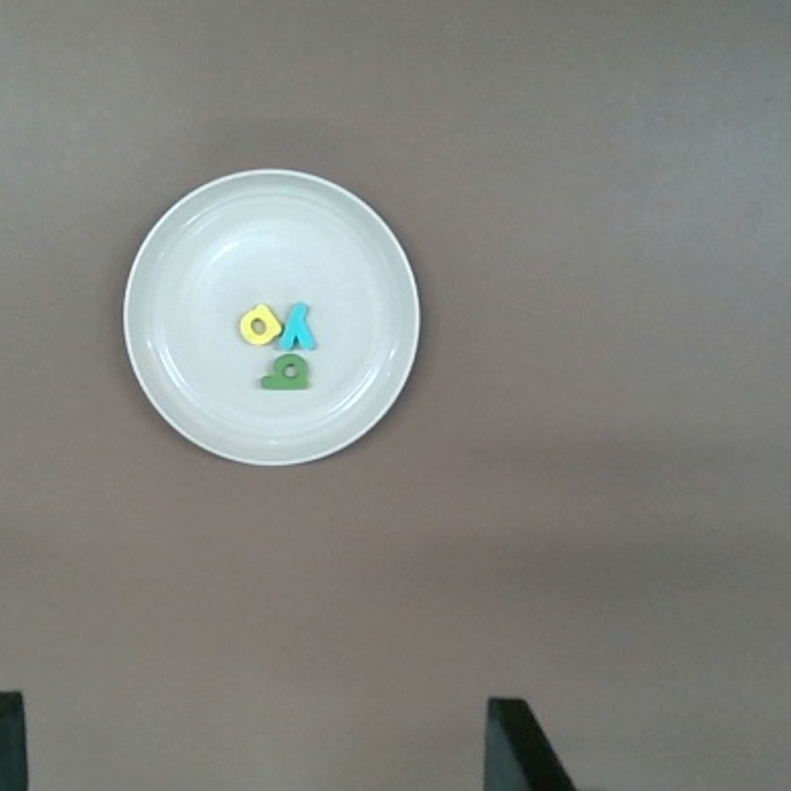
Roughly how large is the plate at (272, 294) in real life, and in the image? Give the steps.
Actual size ≈ 19.8 cm
Opposite edges: (271, 170), (271, 464)
Apparent size = 464 − 170 = 294 px
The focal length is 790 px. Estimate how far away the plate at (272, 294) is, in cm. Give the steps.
Distance = focal length × actual size ÷ apparent size = 790 × 19.8 ÷ 294 = 53.2 cm
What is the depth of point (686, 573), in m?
0.59
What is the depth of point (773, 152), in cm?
52.7
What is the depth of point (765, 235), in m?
0.54
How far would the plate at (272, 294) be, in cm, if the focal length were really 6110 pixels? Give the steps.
Distance = focal length × actual size ÷ apparent size = 6110 × 19.8 ÷ 294 = 411.5 cm
